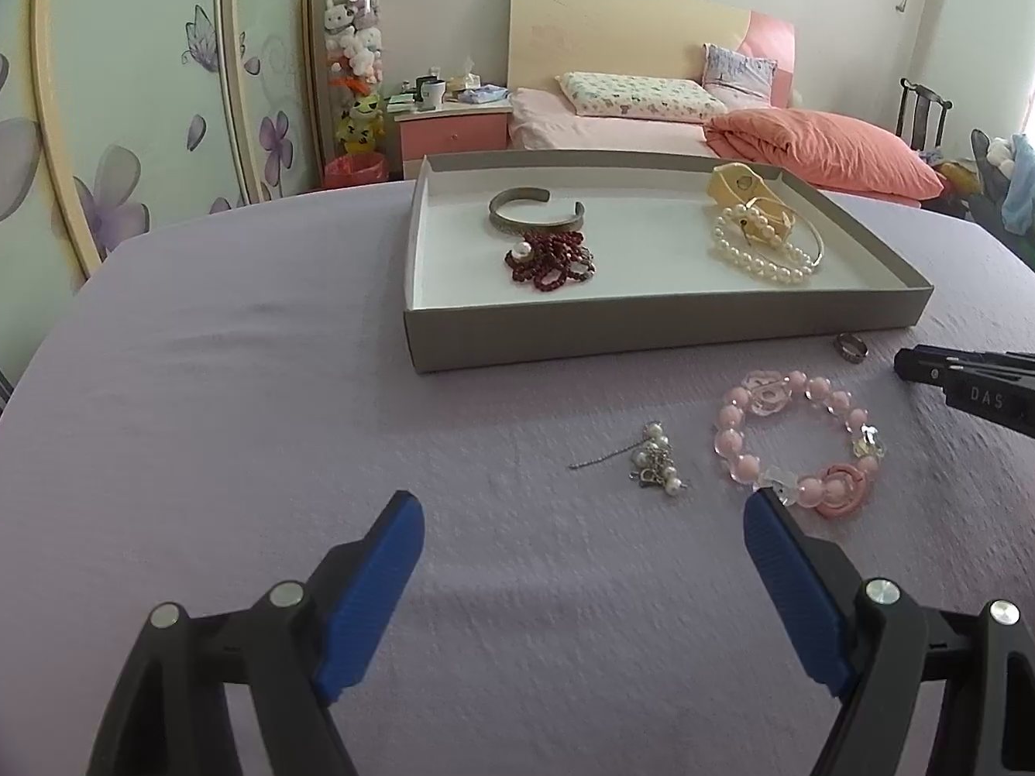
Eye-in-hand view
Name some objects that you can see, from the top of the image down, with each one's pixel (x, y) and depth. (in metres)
white patterned pillow: [751, 78], 1.909 m
white patterned pillow: [589, 94], 1.601 m
dark wooden chair: [925, 97], 1.848 m
pink nightstand: [452, 128], 1.659 m
pink pillow: [833, 152], 1.133 m
gold bangle: [732, 184], 0.361 m
silver ring: [509, 226], 0.302 m
dark red bead bracelet: [547, 260], 0.271 m
white pearl bracelet: [795, 264], 0.318 m
gray shallow box: [658, 283], 0.279 m
silver ring: [851, 347], 0.255 m
pearl earring: [651, 456], 0.182 m
pink bead bracelet: [838, 491], 0.171 m

